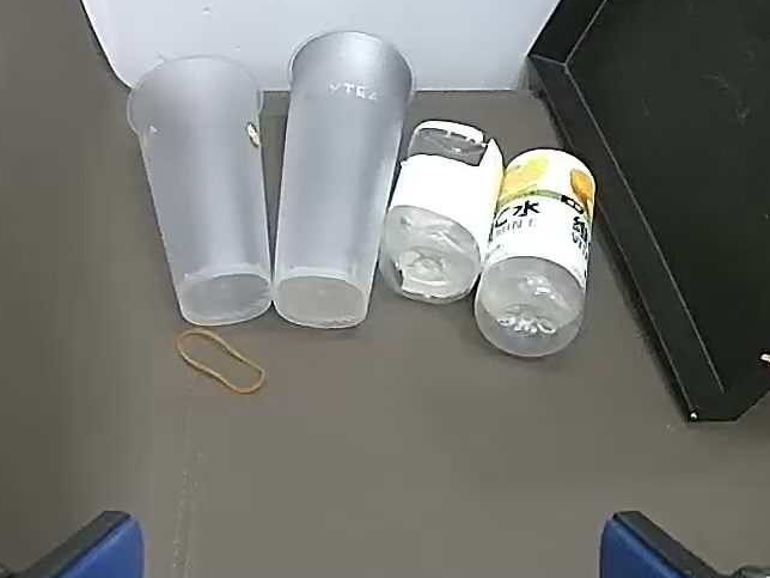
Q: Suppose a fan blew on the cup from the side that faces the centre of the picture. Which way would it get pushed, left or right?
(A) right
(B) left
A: (B) left
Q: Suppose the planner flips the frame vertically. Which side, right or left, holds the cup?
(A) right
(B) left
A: (B) left
